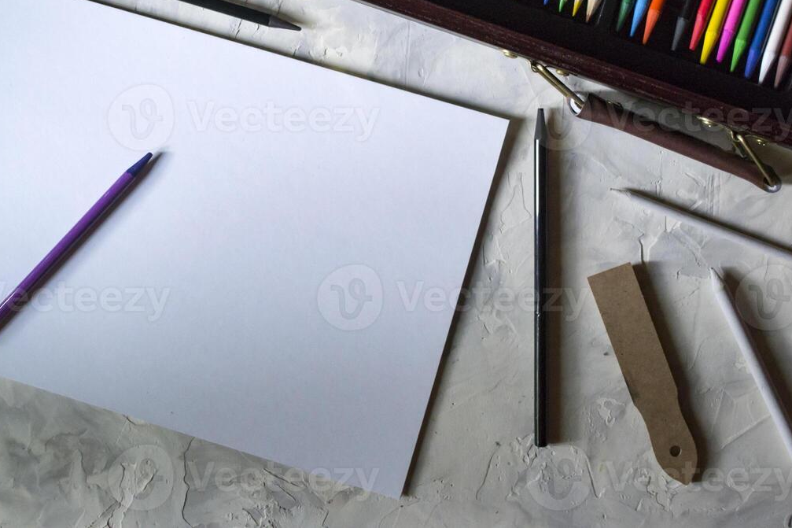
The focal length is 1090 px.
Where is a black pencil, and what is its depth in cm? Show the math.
Position in the image: (539, 277)
Edge pixels: (539, 108), (539, 446)
Apparent span = 446 - 108 = 338 px
True span ≈ 17.7 cm
Depth = focal length * true span / apparent span = 1090 * 17.7 / 338 = 57.1 cm
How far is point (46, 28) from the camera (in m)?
0.594
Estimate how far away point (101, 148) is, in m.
0.592
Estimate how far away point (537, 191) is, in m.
0.573
